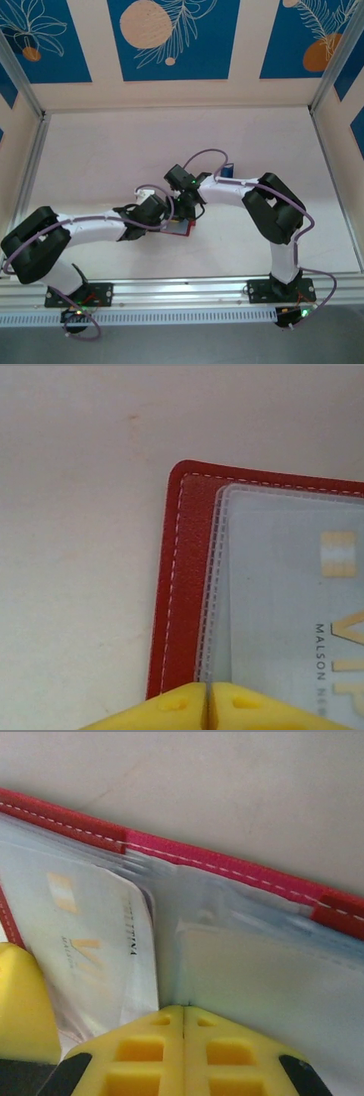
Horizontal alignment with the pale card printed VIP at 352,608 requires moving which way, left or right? right
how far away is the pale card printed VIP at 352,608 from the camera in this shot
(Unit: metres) 0.09 m
